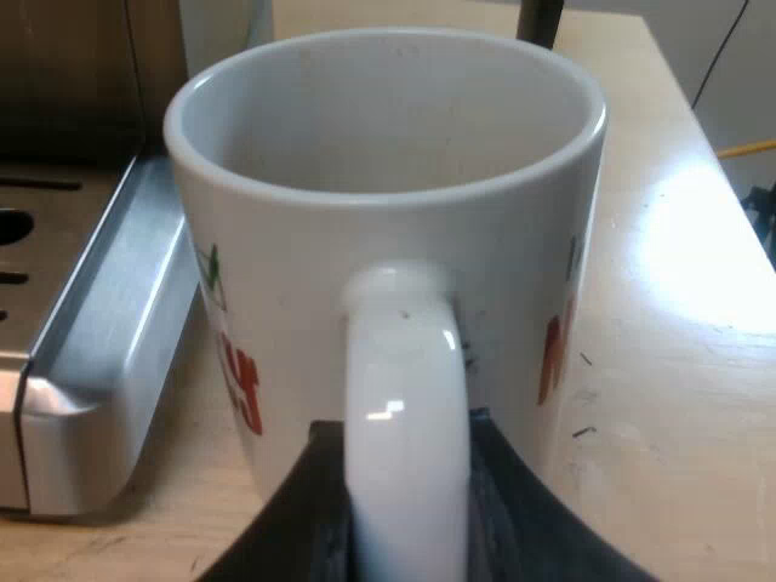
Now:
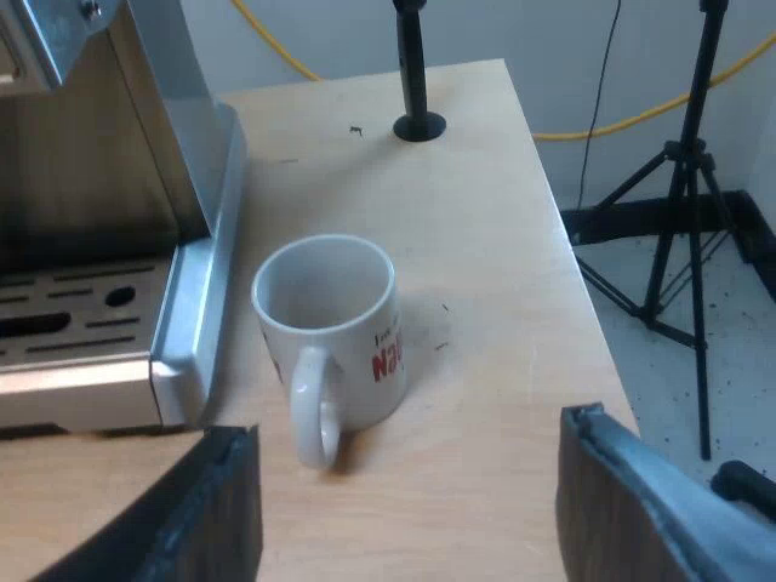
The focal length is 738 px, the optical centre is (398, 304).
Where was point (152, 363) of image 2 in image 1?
[28, 379]
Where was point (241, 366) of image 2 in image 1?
[212, 402]
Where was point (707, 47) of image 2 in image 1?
out of view
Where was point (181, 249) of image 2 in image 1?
[140, 164]
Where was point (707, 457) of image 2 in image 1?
out of view
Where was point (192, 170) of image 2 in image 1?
[190, 20]
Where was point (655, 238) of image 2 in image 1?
hidden
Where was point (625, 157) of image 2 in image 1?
hidden
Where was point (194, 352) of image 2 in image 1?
[126, 363]
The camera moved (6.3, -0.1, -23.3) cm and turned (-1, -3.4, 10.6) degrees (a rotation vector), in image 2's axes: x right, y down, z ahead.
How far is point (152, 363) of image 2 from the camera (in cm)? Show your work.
Same point in image 1: (28, 379)
Lens distortion: small
With the camera's turn undone = (28, 379) rotated by (1, 3.4, -10.6) degrees = (100, 425)
Parallax in y = 425 − 363 = 62 px
Pixels from centre = 425 − 304 = 121 px
Depth = (focal length × move down − pixels from centre × move ahead) / parallax = (738 × (-0.1) − 121 × (-23.3)) / 62 = (-73.8 − (-2819.3)) / 62 = 2745.5 / 62 = 44.3 cm
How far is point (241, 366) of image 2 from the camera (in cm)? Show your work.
Same point in image 1: (212, 402)
Lens distortion: small
With the camera's turn undone = (212, 402) rotated by (1, 3.4, -10.6) degrees = (278, 416)
Parallax in y = 416 − 366 = 50 px
Pixels from centre = 416 − 304 = 112 px
Depth = (focal length × move down − pixels from centre × move ahead) / parallax = (738 × (-0.1) − 112 × (-23.3)) / 50 = (-73.8 − (-2609.6)) / 50 = 2535.8 / 50 = 50.7 cm
